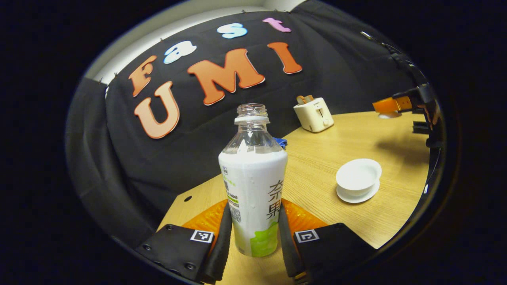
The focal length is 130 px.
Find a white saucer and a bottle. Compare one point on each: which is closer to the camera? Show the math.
White saucer: at (353, 199), depth ≈ 16.0 cm
Bottle: at (252, 157), depth ≈ 8.7 cm
Compare the depths: 8.7 < 16.0
Closer to the camera: bottle
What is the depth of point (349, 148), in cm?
33.6
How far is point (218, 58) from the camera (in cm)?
54.8
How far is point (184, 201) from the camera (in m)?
0.524
